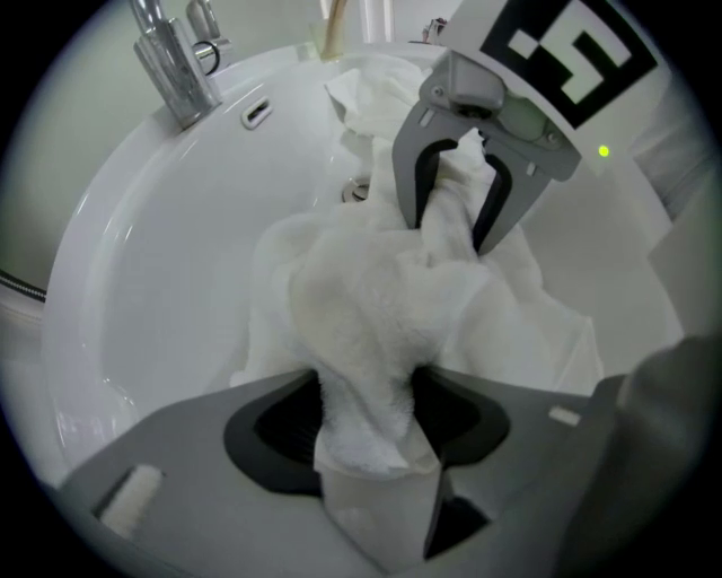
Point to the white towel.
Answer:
(362, 304)

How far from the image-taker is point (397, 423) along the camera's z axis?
0.263ft

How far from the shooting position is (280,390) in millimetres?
63

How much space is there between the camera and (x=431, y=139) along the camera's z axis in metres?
0.077

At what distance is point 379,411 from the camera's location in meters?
0.081

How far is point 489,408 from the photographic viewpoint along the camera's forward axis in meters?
0.048

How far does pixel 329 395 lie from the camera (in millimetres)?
84

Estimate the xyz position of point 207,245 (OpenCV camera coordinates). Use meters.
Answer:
(-0.173, -0.045, 0.146)

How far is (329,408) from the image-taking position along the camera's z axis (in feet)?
0.275

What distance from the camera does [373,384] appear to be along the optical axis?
0.081m
